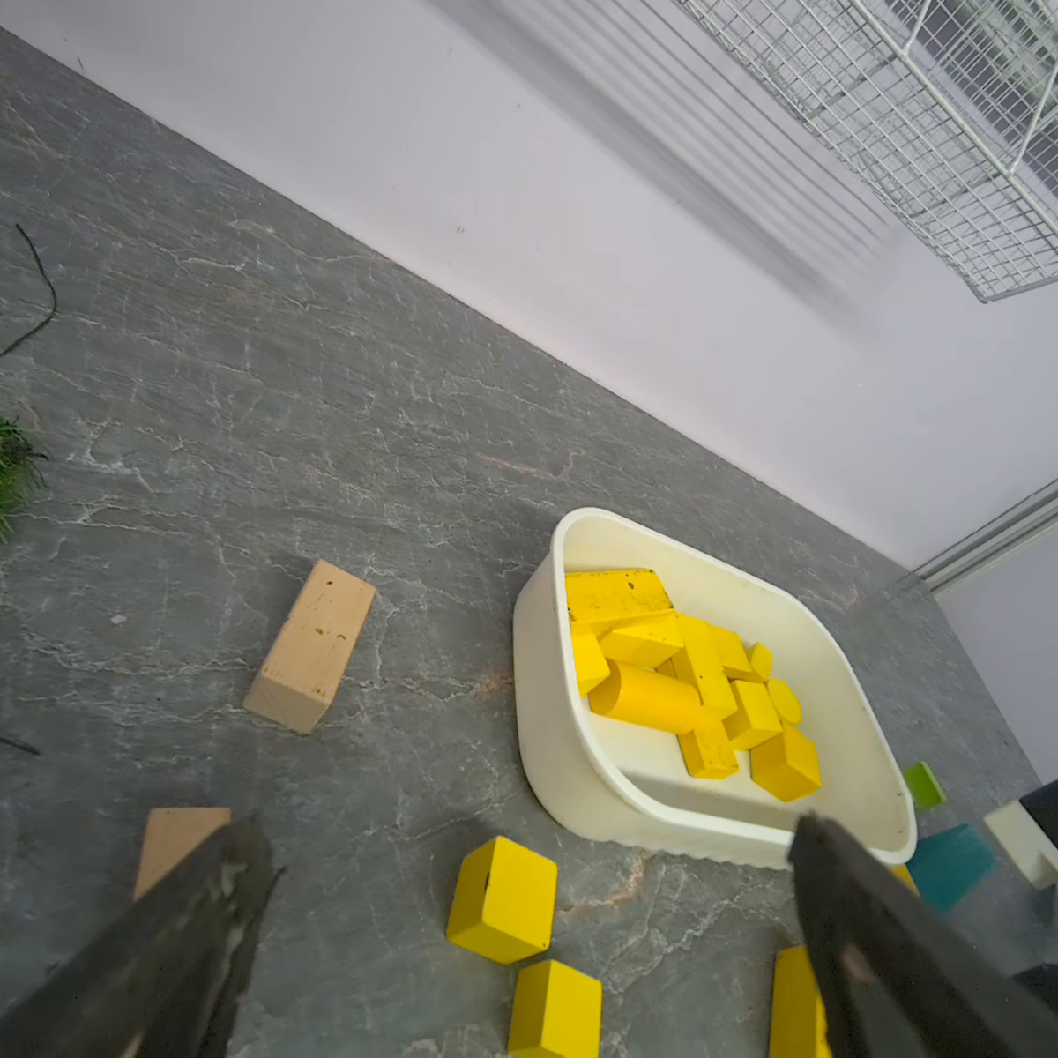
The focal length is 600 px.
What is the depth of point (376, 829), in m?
0.242
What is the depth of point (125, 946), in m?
0.068
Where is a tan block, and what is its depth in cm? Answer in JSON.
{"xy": [311, 646], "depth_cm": 24.1}
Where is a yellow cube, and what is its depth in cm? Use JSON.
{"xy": [502, 897], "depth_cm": 22.3}
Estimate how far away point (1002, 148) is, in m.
0.508
